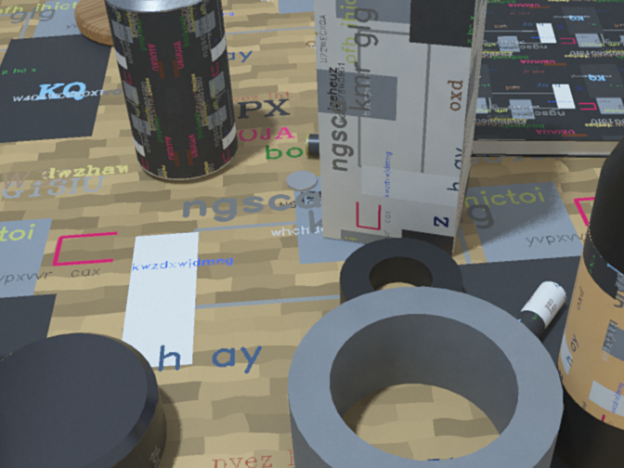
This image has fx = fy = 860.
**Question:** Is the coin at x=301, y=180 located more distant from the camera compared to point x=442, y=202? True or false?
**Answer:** True.

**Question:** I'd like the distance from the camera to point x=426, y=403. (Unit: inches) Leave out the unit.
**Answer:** 15.9

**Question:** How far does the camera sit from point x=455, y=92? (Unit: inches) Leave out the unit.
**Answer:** 16.2

